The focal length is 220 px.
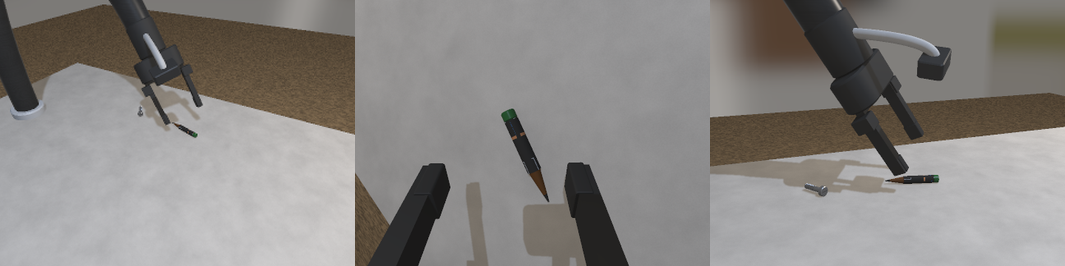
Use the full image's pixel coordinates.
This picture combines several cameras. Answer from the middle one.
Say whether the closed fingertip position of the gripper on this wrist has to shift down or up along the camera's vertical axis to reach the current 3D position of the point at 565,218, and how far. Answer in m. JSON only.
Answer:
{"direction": "down", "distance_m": 0.046}

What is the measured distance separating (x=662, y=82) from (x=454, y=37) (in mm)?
180

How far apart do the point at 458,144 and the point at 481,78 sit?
0.07 m

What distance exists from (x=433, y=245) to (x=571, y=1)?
277 mm

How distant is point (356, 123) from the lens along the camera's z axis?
256mm

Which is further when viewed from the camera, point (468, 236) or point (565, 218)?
point (468, 236)

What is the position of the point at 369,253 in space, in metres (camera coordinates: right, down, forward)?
(-1.150, 0.852, 1.510)

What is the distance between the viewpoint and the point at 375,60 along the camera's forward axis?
0.24 m

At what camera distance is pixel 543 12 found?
18.0 centimetres

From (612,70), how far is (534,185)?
11.5 centimetres

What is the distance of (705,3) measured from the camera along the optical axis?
0.15 metres

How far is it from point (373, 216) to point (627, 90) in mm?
1830

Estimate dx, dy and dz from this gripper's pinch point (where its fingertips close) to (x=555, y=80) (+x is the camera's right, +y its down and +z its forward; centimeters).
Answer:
(3.6, -7.3, 3.3)

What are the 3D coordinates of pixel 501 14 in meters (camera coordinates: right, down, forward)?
(-0.027, -0.102, 0.190)

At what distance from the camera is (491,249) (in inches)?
8.70

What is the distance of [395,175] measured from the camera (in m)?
0.25

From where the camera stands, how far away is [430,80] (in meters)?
0.22

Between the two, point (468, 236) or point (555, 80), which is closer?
point (555, 80)

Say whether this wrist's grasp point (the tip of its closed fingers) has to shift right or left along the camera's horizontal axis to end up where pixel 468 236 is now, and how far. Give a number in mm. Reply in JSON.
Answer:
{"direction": "left", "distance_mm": 49}

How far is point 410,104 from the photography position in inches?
9.04

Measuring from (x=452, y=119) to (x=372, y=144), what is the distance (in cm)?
11.9

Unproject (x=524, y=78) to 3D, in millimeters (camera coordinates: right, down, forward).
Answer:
(-7, -47, 191)

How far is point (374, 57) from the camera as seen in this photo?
0.776 ft
